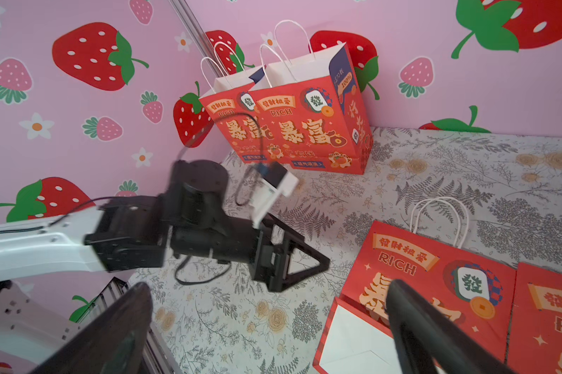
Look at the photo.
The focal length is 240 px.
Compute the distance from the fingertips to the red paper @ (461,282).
Roughly 43.2 centimetres.
